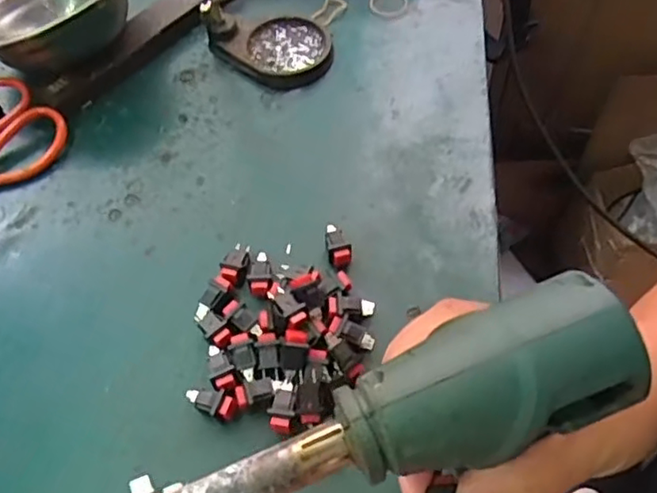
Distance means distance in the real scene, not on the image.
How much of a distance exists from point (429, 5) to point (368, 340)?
0.296 meters

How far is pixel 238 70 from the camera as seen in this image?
453 millimetres

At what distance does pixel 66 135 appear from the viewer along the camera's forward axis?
0.423m

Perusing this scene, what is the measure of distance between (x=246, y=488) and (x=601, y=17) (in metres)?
0.817

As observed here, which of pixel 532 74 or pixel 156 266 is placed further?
pixel 532 74

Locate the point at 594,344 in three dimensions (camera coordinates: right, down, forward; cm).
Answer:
(7.4, 2.7, 16.8)

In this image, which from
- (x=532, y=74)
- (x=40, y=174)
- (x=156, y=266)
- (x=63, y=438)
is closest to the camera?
(x=63, y=438)

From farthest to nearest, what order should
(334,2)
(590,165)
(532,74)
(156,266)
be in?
(590,165) → (532,74) → (334,2) → (156,266)

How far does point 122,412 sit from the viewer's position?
322 millimetres

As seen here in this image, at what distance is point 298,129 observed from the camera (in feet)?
1.377

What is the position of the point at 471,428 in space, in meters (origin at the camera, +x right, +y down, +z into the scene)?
(0.038, 0.048, 0.161)

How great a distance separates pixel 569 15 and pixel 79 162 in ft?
2.146

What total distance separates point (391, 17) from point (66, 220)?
0.289 metres

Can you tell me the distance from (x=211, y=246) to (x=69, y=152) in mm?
132

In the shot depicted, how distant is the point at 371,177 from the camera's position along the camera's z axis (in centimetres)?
39.7

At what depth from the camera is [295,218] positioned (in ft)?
1.256

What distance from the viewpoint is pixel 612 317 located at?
0.171m

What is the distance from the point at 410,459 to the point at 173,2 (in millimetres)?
423

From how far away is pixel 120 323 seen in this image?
350 mm

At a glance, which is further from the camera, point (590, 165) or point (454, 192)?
point (590, 165)

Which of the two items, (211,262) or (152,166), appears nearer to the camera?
(211,262)

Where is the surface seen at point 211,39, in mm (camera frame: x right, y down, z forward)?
(-89, -157, 462)

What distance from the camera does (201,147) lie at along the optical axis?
0.420m
